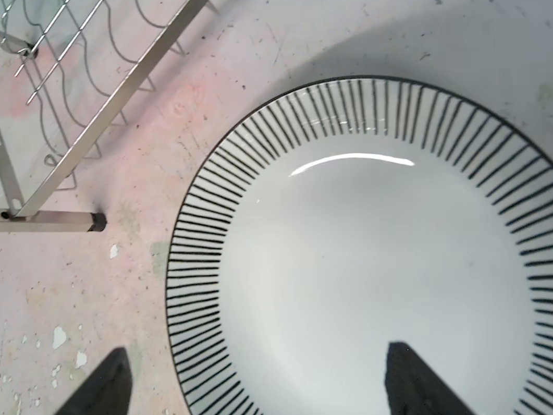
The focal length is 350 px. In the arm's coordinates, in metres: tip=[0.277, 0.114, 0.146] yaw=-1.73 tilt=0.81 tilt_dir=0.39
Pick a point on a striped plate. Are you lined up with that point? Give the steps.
Striped plate: pixel (395, 267)
Going straight down, the gripper lands at: (354, 295)
Offset right in the image ≈ 0.023 m
Offset up in the image ≈ 0.015 m
Image right, in the arm's axes = (cos(yaw), sin(yaw)) = (cos(-1.73), sin(-1.73)) = (-0.159, -0.987)
Image up, in the arm's axes = (-sin(yaw), cos(yaw)) = (0.987, -0.159)
Move = offset right × image right + offset up × image up = 0.023 × (-0.159, -0.987) + 0.015 × (0.987, -0.159) = (0.011, -0.025) m
Target = tip + move = (0.277, 0.114) + (0.011, -0.025) = (0.288, 0.089) m
Distance to move = √(0.011² + (-0.025)²) = 0.027 m
Lined up (within 0.02 m)? 0.027 ≥ 0.02, so no
